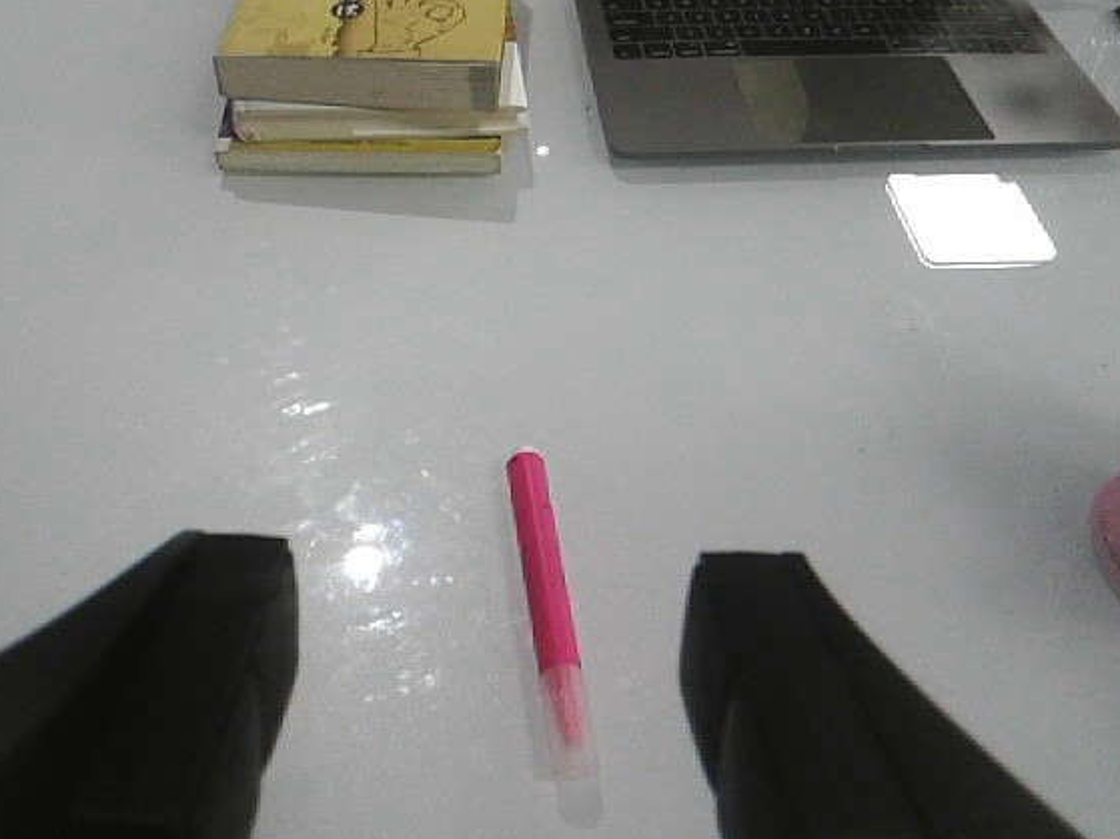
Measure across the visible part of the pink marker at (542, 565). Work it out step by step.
Actual span ~ 12.7 cm
Edge pixels: (523, 451), (577, 777)
Span in pixels = sqrt((577 - 523)**2 + (777 - 451)**2) = 330 px
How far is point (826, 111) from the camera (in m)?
0.575
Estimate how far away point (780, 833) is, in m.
0.077
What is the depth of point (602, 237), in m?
0.513
